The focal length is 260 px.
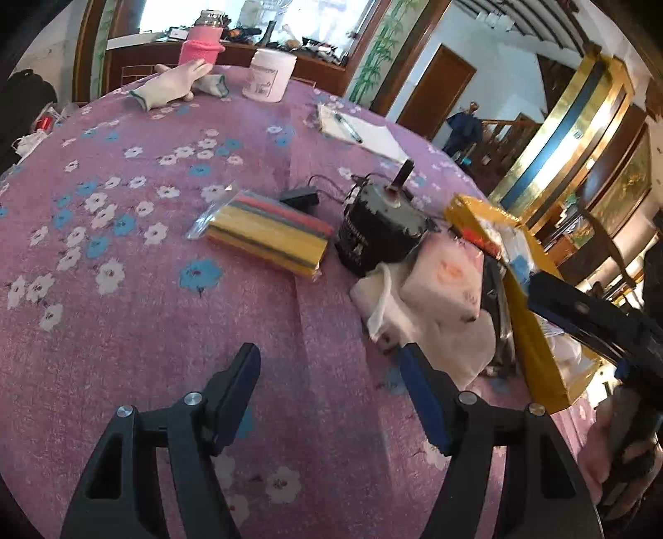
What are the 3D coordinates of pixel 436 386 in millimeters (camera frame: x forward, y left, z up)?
(81, -38, -38)

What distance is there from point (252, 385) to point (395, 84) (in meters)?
1.398

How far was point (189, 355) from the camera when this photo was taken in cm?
11.4

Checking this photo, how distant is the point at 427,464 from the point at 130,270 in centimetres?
22.3

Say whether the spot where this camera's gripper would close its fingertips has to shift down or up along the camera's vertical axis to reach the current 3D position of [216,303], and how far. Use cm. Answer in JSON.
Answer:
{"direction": "up", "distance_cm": 2.1}

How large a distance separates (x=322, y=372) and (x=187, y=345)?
2.98 inches

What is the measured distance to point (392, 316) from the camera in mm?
157

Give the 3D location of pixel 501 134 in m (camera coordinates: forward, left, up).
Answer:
(2.547, -2.396, 2.037)

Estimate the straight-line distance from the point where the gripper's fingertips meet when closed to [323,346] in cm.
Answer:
1.7

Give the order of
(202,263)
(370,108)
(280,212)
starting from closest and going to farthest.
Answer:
(202,263)
(280,212)
(370,108)

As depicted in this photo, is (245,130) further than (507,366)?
Yes

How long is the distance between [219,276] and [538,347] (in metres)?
0.295

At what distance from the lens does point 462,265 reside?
0.549 feet

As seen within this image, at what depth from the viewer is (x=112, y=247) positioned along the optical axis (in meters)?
0.126

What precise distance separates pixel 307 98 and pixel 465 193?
41.9cm

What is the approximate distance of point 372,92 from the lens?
3.581ft

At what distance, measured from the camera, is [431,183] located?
0.419 m

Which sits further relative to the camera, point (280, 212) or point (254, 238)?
point (280, 212)

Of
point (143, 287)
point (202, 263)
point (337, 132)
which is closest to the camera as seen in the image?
point (143, 287)

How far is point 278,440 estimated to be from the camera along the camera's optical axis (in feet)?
0.345

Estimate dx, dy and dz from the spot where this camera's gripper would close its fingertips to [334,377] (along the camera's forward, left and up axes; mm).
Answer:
(7, -2, -20)

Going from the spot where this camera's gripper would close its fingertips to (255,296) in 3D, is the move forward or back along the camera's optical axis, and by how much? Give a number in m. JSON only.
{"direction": "forward", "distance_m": 0.021}

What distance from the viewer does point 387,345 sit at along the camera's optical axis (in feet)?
0.520

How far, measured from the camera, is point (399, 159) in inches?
16.53

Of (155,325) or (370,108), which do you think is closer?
(155,325)

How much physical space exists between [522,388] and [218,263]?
0.299 m

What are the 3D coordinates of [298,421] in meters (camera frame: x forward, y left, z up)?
(0.116, 0.017, -0.072)
